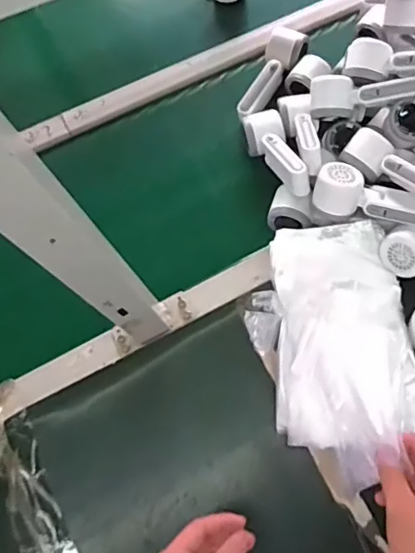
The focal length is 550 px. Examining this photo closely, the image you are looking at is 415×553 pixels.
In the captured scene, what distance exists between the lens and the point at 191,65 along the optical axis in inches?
32.90

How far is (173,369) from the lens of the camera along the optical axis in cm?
69.3

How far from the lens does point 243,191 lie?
0.773 m

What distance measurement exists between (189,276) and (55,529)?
312 millimetres

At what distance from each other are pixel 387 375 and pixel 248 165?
365 millimetres

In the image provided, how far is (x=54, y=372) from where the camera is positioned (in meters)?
0.731

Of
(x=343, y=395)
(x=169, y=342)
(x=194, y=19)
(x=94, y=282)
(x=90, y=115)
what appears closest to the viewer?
(x=94, y=282)

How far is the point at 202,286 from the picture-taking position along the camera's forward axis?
0.737 meters

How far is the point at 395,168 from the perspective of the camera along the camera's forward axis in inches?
24.78

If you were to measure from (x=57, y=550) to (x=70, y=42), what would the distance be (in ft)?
2.544

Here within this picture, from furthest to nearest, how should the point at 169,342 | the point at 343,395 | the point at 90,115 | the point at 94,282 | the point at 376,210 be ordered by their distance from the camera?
the point at 90,115
the point at 169,342
the point at 376,210
the point at 343,395
the point at 94,282

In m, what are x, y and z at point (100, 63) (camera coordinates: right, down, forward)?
(-0.198, -0.397, 0.996)

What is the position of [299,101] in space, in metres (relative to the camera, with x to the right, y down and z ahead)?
(0.130, -0.247, 0.735)

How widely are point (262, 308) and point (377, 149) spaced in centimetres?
24.7

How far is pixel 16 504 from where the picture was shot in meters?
0.682

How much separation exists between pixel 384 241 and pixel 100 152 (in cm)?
44.3

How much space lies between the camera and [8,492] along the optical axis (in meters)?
0.687

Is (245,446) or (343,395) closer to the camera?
(343,395)

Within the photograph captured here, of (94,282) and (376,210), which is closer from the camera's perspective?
(94,282)

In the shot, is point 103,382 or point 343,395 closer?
point 343,395

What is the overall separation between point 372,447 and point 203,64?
60.5 centimetres

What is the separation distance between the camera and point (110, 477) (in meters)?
0.672

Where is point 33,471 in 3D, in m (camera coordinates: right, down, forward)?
(-0.190, 0.211, 0.681)
